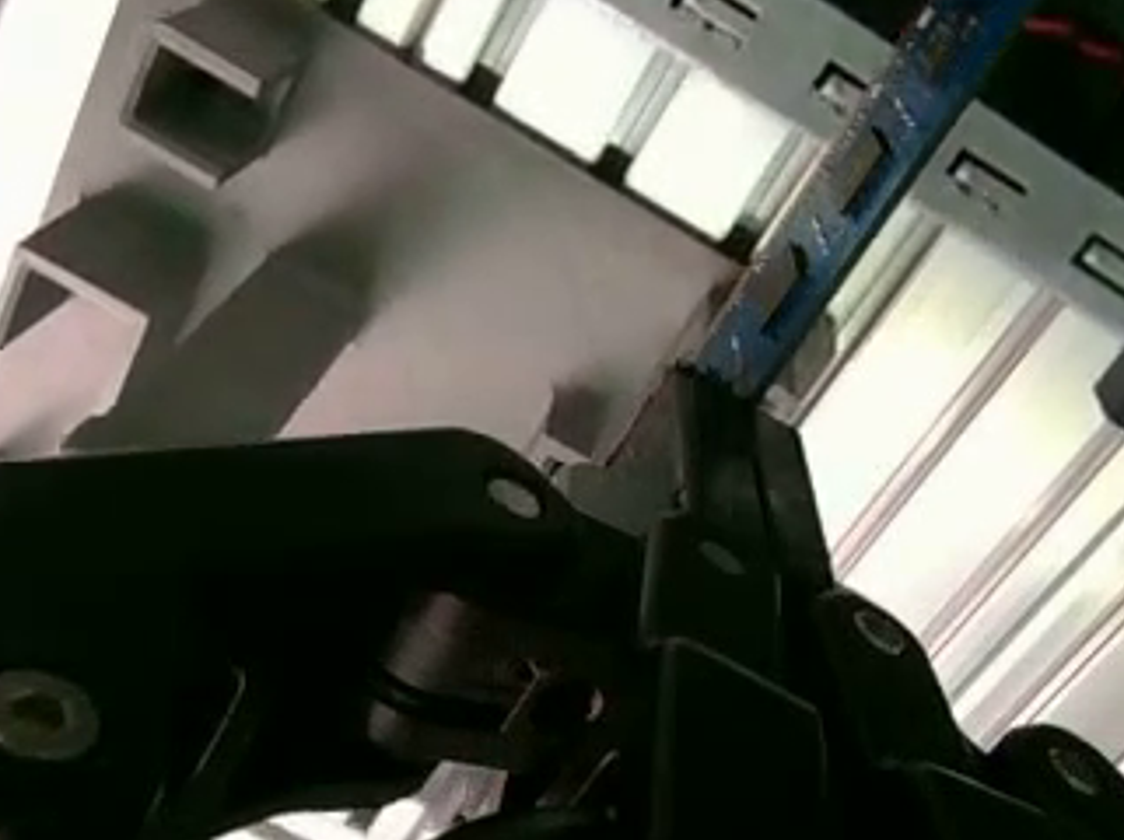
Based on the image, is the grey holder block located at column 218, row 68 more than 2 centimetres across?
yes
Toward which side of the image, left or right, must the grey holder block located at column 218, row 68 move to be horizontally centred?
right
